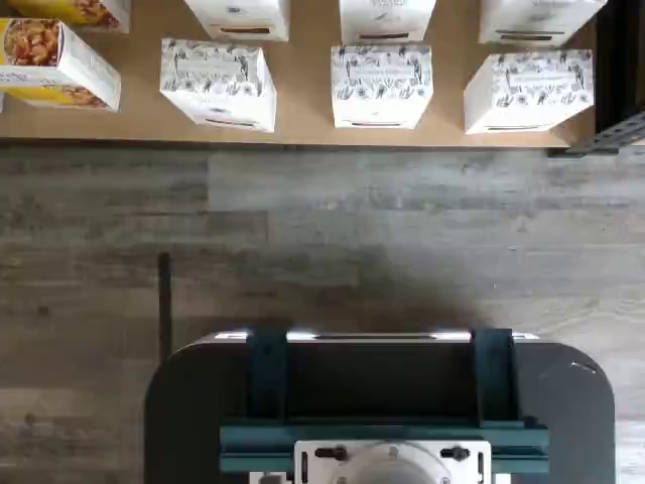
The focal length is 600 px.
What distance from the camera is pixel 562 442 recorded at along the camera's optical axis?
63.9 centimetres

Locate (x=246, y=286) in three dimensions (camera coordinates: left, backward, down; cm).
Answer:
(13.9, -99.3, 5.5)

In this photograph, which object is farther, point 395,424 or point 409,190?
point 409,190

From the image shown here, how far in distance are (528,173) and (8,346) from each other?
2.930ft

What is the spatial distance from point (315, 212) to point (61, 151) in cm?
43.0

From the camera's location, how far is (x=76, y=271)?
1.003 meters

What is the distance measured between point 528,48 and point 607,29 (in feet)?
0.386

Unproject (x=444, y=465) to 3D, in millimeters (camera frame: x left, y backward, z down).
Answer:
(-107, -577, 200)

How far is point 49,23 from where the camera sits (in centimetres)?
73.5

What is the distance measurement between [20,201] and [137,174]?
0.649 ft

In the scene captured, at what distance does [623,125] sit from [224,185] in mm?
590

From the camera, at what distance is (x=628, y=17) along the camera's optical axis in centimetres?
88.9

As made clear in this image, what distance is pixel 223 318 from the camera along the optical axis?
0.995 metres

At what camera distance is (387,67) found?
0.735m

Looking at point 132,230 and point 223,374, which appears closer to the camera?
point 223,374

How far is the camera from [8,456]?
39.63 inches

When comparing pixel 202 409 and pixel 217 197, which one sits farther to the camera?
pixel 217 197

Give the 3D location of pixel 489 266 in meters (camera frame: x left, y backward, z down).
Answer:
(-0.255, -0.980, 0.022)

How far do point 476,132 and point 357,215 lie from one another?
8.87 inches

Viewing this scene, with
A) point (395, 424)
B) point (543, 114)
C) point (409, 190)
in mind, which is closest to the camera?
point (395, 424)

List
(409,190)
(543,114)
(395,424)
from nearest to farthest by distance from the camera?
1. (395,424)
2. (543,114)
3. (409,190)

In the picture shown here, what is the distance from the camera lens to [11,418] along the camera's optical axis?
3.302ft

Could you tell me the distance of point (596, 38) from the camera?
0.907m
